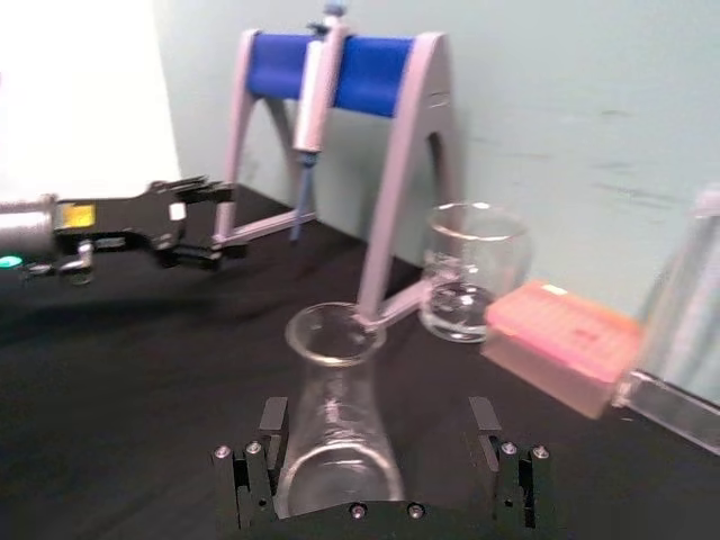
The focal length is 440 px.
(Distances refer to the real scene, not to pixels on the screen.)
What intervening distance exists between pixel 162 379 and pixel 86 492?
10.9cm

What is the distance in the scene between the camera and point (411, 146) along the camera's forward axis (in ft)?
1.281

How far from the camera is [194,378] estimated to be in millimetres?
389

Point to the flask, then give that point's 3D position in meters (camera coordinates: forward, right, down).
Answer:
[333,433], at (0.236, -0.013, 0.087)

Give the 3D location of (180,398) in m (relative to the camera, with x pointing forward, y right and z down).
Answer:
(0.366, -0.147, 0.107)

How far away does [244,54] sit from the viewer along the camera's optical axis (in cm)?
54.3

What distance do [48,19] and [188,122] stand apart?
29.4 centimetres

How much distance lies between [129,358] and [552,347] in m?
0.377

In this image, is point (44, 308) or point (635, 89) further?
point (44, 308)

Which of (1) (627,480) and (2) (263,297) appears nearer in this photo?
(1) (627,480)

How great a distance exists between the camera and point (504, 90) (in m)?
0.428

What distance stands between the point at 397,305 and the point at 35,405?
336 millimetres

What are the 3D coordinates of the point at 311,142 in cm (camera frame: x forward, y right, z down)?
(44.8, -4.7, -12.9)

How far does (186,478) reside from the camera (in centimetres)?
30.1

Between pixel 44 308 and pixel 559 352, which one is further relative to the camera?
pixel 44 308

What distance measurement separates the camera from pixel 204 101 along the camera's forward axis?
0.890m

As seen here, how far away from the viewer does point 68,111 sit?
910 millimetres

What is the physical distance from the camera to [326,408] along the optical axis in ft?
0.735
